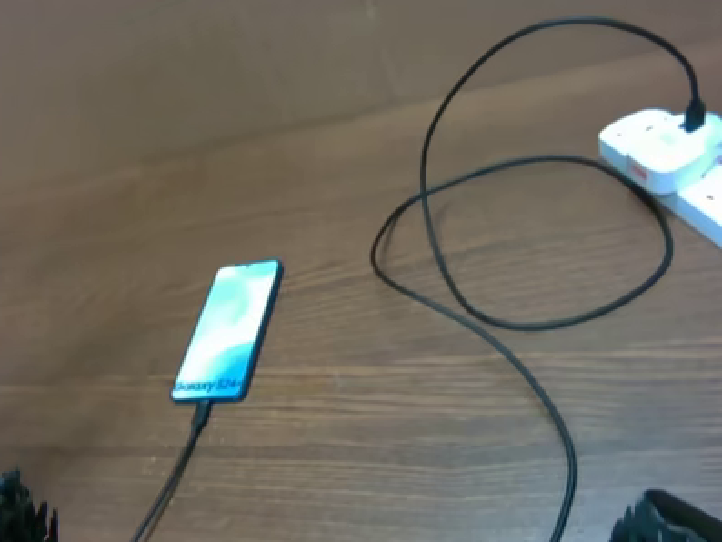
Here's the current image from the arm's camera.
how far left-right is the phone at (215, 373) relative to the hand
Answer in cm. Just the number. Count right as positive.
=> -11.8
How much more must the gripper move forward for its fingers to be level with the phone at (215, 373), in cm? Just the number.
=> 37.7
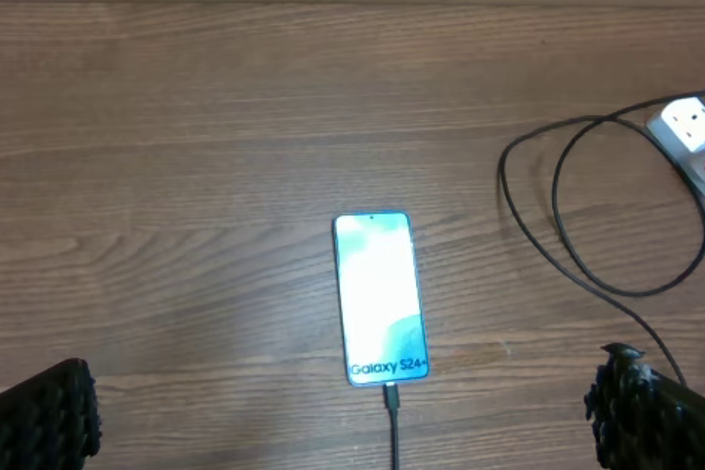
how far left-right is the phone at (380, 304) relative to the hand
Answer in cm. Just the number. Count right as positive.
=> 4.7
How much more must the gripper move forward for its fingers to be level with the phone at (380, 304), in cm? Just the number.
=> 29.9
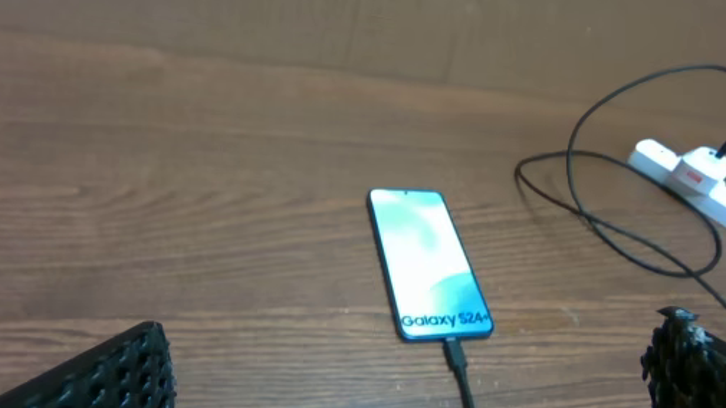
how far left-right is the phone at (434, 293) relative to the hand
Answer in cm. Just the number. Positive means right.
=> 3.0
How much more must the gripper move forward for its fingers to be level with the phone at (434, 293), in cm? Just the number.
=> 21.7
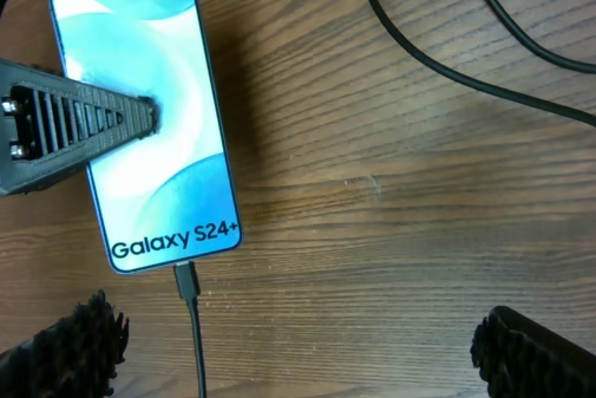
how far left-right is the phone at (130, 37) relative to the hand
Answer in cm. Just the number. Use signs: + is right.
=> -9.8
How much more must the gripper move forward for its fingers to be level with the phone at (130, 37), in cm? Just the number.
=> 14.8
